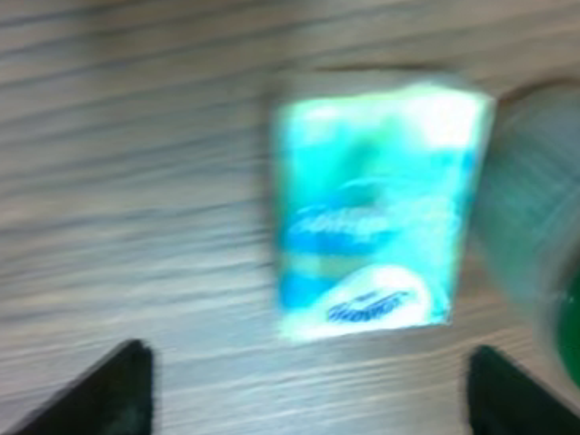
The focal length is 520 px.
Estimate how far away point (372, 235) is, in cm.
13.5
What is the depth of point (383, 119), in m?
0.124
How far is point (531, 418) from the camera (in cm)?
6.7
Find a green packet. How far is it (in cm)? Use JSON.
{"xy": [380, 135], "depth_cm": 12.5}
